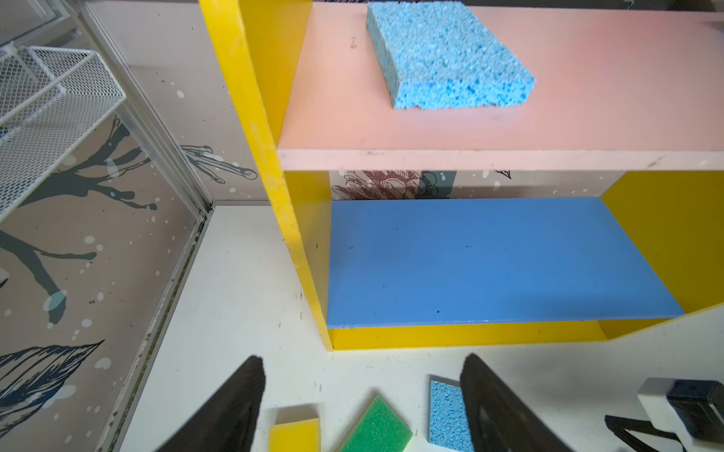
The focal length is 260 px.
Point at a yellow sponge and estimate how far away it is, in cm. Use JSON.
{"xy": [295, 437], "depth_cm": 35.4}
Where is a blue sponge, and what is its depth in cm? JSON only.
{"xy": [446, 63], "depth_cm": 14.0}
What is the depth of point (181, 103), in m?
0.47
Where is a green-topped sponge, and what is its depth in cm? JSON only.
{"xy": [380, 434], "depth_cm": 36.6}
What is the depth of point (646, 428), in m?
0.27
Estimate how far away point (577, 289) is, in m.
0.36
